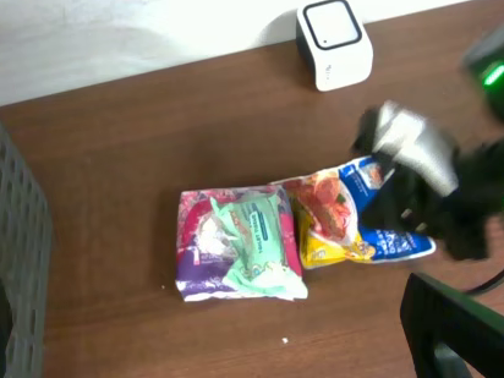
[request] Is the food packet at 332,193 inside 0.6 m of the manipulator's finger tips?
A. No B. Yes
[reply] B
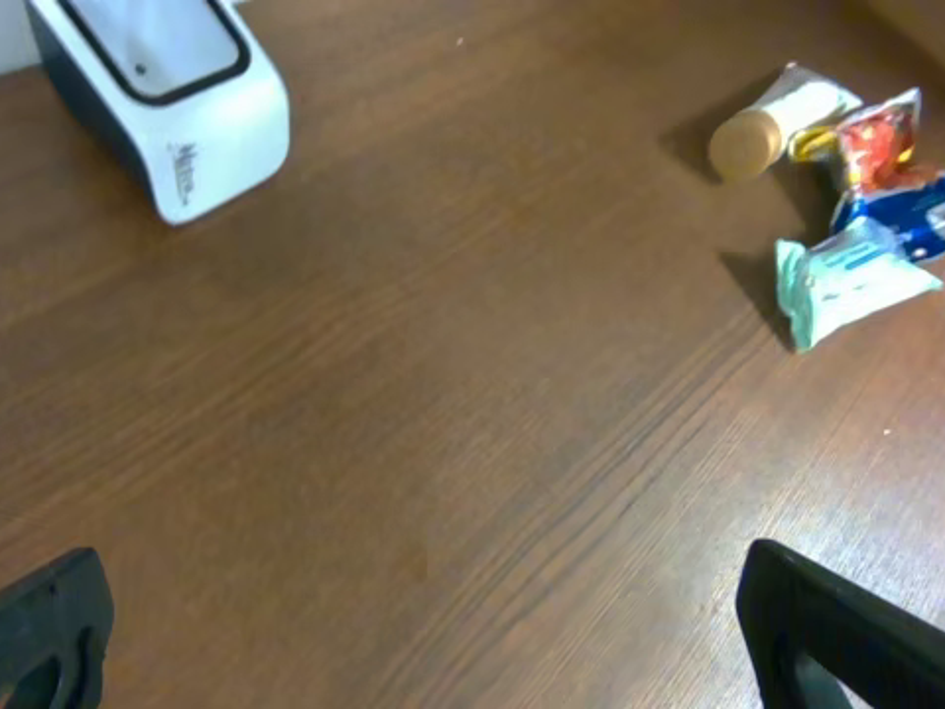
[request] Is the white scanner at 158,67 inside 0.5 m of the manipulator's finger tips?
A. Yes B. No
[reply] A
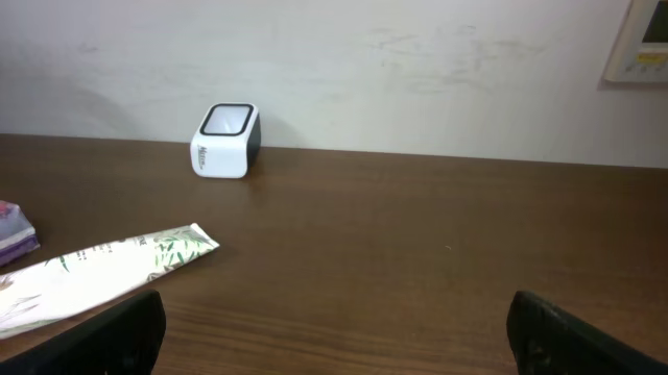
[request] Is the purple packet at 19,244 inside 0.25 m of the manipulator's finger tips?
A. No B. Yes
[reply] A
